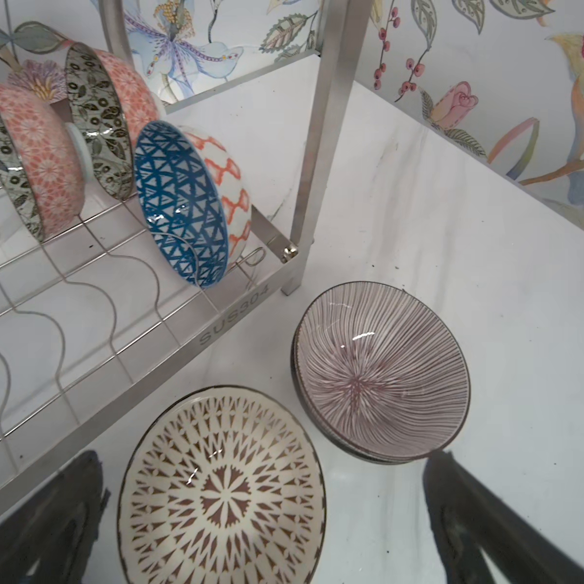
- If I poke the striped bowl at (383, 374) on its left side, will it slide toward the centre of the photo?
A. yes
B. no
- B. no
- With 12 o'clock as straight ahead, which is closer to the direction of the striped bowl at (383, 374) for a viewer in front of the camera looking back at it: 9 o'clock or 3 o'clock?
A. 9 o'clock
B. 3 o'clock
- A. 9 o'clock
